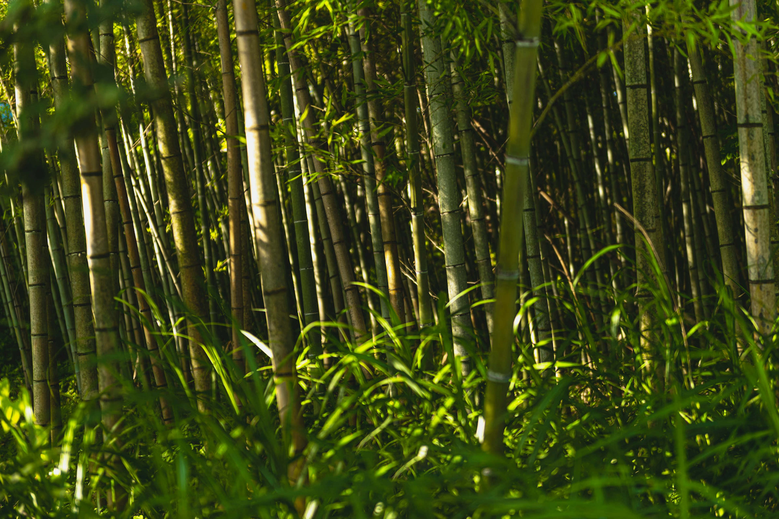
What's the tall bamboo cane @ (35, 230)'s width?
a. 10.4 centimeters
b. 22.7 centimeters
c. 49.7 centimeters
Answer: a. 10.4 centimeters
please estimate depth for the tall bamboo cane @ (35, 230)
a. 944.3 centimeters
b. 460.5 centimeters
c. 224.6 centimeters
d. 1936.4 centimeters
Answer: b. 460.5 centimeters
